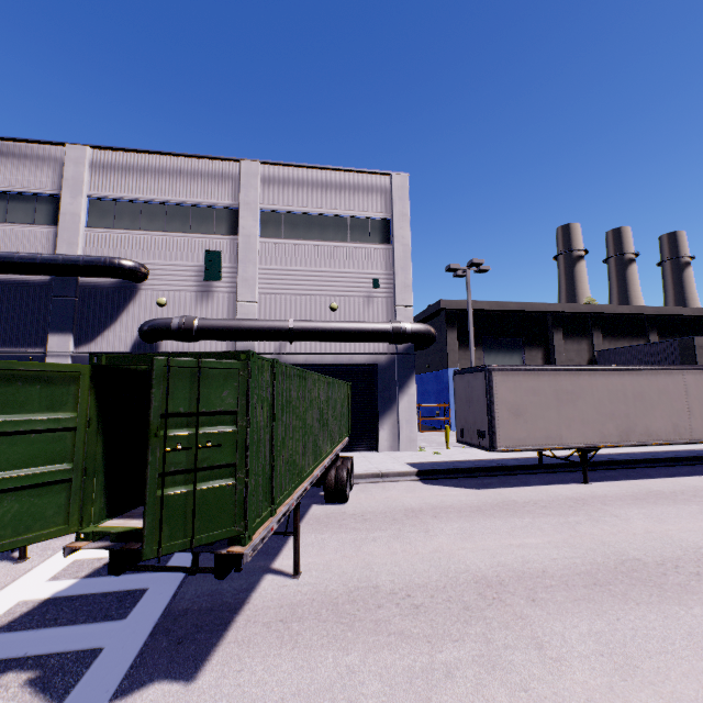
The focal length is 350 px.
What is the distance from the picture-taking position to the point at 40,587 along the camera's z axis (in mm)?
5891

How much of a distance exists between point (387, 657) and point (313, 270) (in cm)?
1617

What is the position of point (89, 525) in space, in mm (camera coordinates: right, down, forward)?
(-3104, 2063, 4164)

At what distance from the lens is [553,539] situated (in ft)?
24.6

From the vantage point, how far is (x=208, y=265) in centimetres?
1711

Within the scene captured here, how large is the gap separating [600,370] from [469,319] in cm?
772

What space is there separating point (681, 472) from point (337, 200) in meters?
19.2

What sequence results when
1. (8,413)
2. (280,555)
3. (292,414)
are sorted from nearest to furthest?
1. (8,413)
2. (292,414)
3. (280,555)

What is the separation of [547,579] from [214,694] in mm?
5230

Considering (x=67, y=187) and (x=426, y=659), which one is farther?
(x=67, y=187)

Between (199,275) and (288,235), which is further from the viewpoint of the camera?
(288,235)

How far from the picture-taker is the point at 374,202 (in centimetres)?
1919

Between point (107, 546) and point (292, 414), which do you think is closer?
point (107, 546)

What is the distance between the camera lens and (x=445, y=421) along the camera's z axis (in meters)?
29.5

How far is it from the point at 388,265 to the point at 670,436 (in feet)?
44.8

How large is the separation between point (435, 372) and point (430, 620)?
2887 cm

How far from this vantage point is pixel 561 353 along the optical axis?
31.0 metres

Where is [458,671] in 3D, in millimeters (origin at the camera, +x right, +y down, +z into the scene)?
(1212, 3624, 3979)

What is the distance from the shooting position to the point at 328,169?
18906mm

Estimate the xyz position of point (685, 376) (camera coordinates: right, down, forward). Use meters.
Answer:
(12.26, 0.91, 12.88)

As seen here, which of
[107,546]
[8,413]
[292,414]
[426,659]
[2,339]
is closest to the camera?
[8,413]

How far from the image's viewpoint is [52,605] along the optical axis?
5352 millimetres

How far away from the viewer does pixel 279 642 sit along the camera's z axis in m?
4.50
